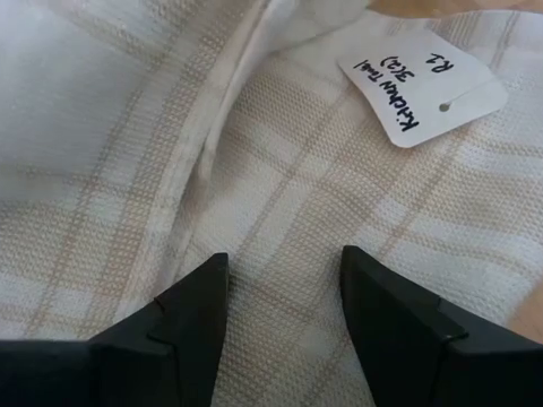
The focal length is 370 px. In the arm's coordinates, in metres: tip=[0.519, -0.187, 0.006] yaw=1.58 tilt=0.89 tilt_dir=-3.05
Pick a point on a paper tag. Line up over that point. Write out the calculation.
Paper tag: pixel (416, 92)
Going straight down, the gripper lands at: (289, 271)
Gap right in the picture ~ 0.043 m
Gap up in the picture ~ 0.052 m
Picture right, in the arm's axes = (cos(yaw), sin(yaw)) = (cos(1.58), sin(1.58)) = (-0.009, 1.000)
Picture up, in the arm's axes = (-sin(yaw), cos(yaw)) = (-1.000, -0.009)
Move = gap right * picture right + gap up * picture up = 0.043 * (-0.009, 1.000) + 0.052 * (-1.000, -0.009) = (-0.052, 0.043) m
Goal = tip + move = (0.519, -0.187) + (-0.052, 0.043) = (0.467, -0.144) m
Distance to move = sqrt((-0.052)**2 + 0.043**2) = 0.067 m
Lined up before the move (within 0.02 m)? 0.067 >= 0.02, so no
